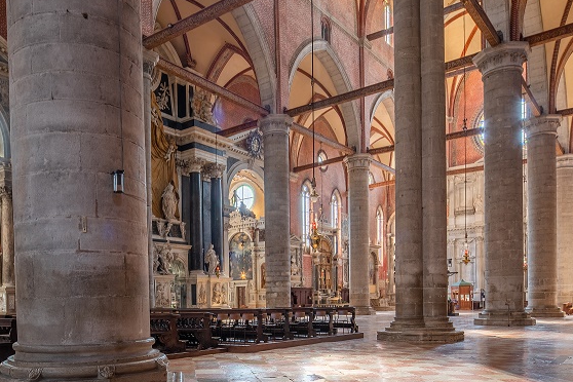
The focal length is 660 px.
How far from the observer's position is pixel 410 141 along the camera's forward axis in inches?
469

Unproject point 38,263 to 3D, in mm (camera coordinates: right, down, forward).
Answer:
(-1920, 563, 4980)

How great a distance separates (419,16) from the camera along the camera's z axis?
1216 centimetres

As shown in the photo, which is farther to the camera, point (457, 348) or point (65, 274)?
point (457, 348)

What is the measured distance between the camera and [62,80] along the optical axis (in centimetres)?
500

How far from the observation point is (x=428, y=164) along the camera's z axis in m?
11.8

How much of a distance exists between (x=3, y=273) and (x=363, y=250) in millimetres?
13607

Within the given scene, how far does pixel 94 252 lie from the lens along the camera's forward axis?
505cm

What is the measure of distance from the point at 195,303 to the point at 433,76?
59.2 feet

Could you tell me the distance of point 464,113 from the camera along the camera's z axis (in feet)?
128

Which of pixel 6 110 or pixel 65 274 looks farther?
pixel 6 110

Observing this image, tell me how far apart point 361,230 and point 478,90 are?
16.8m

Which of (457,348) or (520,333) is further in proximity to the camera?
(520,333)

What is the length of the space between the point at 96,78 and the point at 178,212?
22.7 metres

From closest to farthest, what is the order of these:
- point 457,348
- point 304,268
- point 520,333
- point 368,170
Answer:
1. point 457,348
2. point 520,333
3. point 368,170
4. point 304,268

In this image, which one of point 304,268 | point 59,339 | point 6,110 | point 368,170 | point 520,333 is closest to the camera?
point 59,339

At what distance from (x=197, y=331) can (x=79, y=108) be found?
664cm

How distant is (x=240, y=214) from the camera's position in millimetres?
33295

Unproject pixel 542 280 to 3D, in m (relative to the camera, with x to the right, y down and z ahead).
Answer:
(7.81, 2.71, 21.30)

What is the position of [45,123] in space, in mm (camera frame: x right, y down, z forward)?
(-1891, -525, 4983)

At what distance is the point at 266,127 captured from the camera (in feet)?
73.1

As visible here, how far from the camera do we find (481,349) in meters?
11.0

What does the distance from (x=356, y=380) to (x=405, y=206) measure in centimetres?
500
